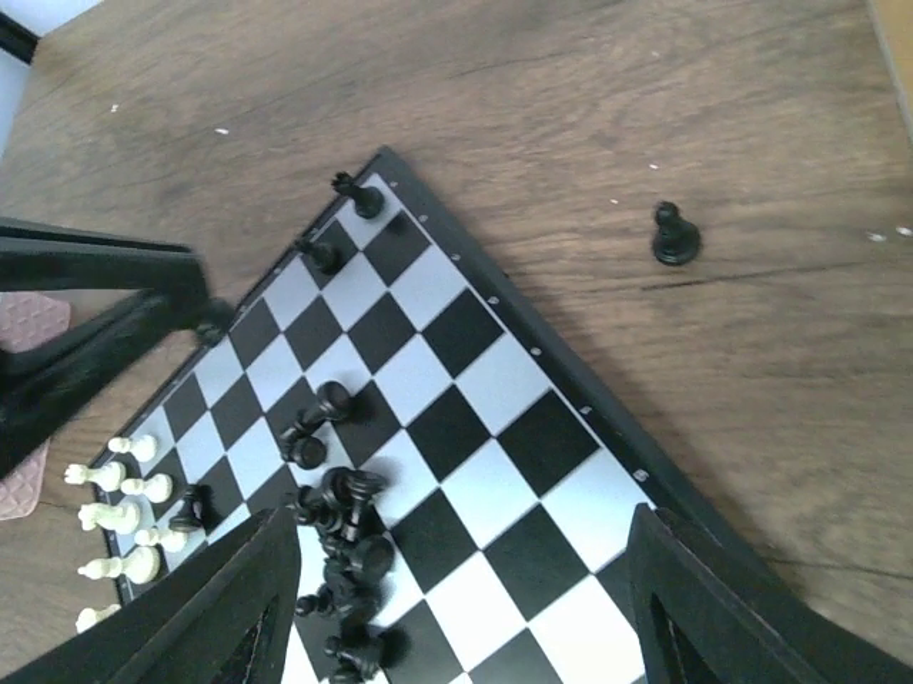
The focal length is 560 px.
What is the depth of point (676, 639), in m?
0.081
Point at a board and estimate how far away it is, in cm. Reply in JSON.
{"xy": [518, 469], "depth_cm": 22.0}
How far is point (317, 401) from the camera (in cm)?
25.8
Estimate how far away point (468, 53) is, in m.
0.317
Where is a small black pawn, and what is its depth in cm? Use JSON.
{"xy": [189, 520], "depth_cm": 29.2}
